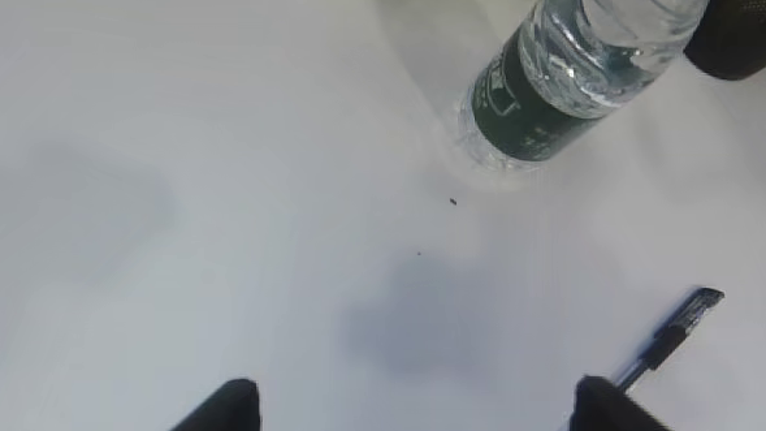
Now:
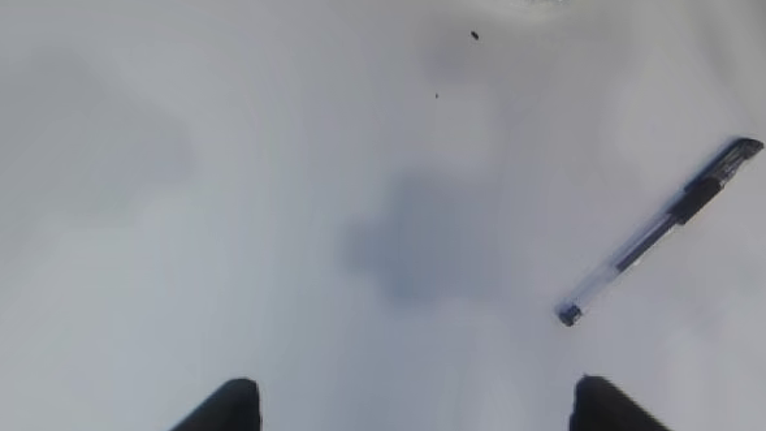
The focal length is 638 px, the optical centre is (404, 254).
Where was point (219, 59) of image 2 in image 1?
[224, 228]
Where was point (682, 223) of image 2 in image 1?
[653, 368]
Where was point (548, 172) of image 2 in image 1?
[524, 322]
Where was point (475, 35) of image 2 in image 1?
[453, 202]
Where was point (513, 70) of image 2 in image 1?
[488, 231]
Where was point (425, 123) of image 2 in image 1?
[410, 279]
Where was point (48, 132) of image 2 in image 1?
[66, 297]
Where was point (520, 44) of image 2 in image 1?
[494, 209]
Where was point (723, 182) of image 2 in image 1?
[689, 330]
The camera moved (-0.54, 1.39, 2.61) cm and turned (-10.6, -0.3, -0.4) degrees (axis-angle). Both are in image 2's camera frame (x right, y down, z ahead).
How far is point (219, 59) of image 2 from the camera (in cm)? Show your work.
In image 1: (224, 228)
Lens distortion: small
Corrected for the turn = (224, 228) rotated by (10.6, 0.3, 0.4) degrees = (224, 106)
Parallax in y = 106 - 59 = 47 px
Pixels from centre = 106 - 254 = -148 px
Depth = (focal length * move down - pixels from centre * move ahead) / parallax = (638 * 1.39 - (-148) * 2.61) / 47 = (886.82 - (-386.28)) / 47 = 1273.1 / 47 = 27.1 cm
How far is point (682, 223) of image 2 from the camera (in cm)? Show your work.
In image 1: (653, 368)
Lens distortion: small
Corrected for the turn = (653, 368) rotated by (10.6, 0.3, 0.4) degrees = (653, 251)
Parallax in x = 653 - 682 = -29 px
Pixels from centre = 653 - 404 = 249 px
Depth = (focal length * move right - pixels from centre * move ahead) / parallax = (638 * (-0.54) - 249 * 2.61) / (-29) = (-344.52 - 649.89) / (-29) = -994.41 / (-29) = 34.3 cm
